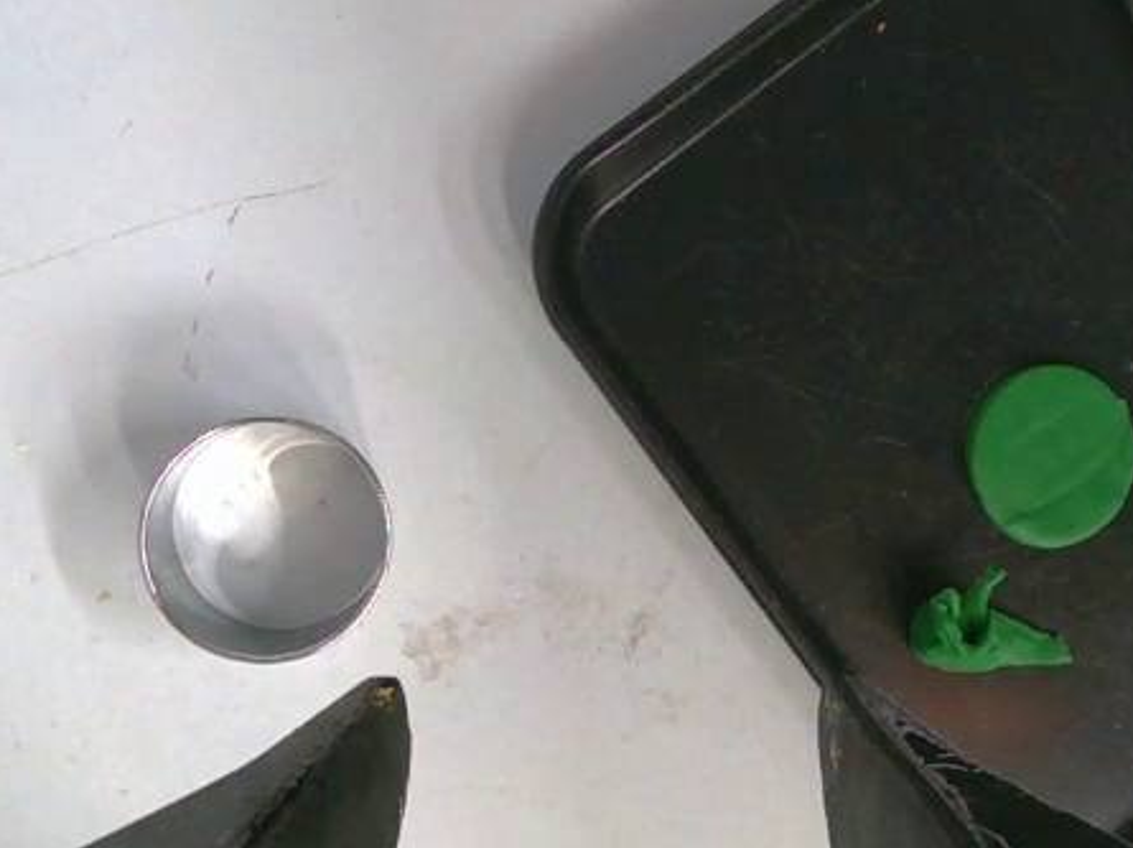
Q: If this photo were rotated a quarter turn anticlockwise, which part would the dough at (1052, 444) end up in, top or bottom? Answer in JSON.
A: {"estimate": "top"}
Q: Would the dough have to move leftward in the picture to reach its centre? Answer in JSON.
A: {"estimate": "yes"}
